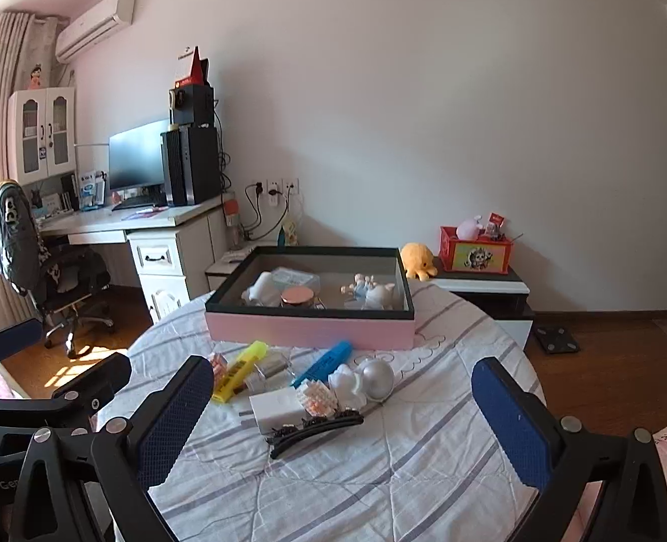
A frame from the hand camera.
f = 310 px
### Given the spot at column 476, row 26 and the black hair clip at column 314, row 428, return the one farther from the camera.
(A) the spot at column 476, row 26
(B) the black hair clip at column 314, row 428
A

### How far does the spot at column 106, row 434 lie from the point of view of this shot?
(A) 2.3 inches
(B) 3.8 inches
A

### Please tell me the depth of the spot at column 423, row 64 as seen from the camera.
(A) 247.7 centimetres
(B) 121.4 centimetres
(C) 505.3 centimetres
B

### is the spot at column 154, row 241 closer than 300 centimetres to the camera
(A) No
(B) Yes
B

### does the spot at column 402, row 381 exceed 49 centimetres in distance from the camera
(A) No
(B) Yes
A

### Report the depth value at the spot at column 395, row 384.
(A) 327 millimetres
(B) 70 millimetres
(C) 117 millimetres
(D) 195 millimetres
A

